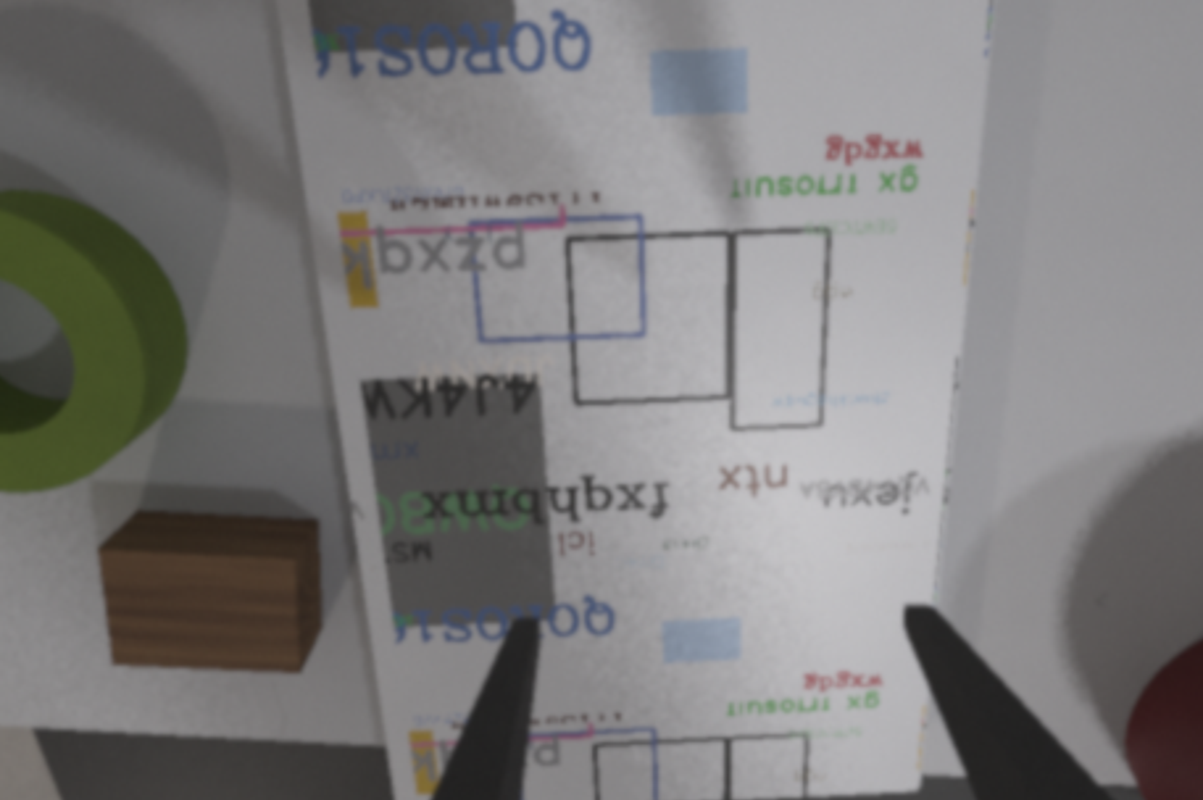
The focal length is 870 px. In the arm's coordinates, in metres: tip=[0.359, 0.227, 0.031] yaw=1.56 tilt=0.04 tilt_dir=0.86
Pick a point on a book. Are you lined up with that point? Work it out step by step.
Book: at (648, 356)
Where the gripper would land: (678, 426)
Error right in the image ≈ -0.005 m
Error up in the image ≈ 0.016 m
Image right, in the arm's axes = (cos(yaw), sin(yaw)) = (cos(1.56), sin(1.56)) = (0.011, 1.000)
Image up, in the arm's axes = (-sin(yaw), cos(yaw)) = (-1.000, 0.011)
Move = error right * image right + error up * image up = -0.005 * (0.011, 1.000) + 0.016 * (-1.000, 0.011) = (-0.016, -0.005) m
New position = tip + move = (0.359, 0.227) + (-0.016, -0.005) = (0.343, 0.222) m
Distance to move = sqrt((-0.016)^2 + (-0.005)^2) = 0.017 m
Lined up (within 0.02 m)? 0.017 < 0.02, so yes
